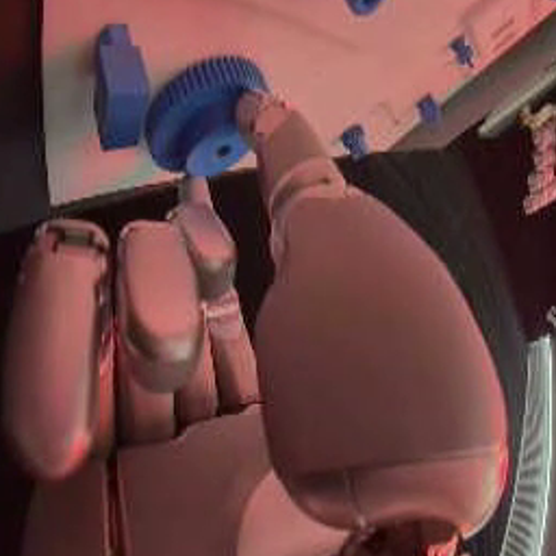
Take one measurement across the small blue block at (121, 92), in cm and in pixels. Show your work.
True size ≈ 3.2 cm
Edge pixels: (121, 24), (121, 148)
Apparent size = 148 - 24 = 124 px
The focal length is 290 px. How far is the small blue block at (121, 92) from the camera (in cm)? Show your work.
Distance = focal length · true size / apparent size = 290 · 3.2 / 124 = 7.5 cm
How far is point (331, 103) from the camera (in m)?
0.189
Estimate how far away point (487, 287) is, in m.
1.463
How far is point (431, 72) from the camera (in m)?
0.216
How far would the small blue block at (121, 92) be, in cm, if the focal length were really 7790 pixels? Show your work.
Distance = focal length · true size / apparent size = 7790 · 3.2 / 124 = 201.0 cm
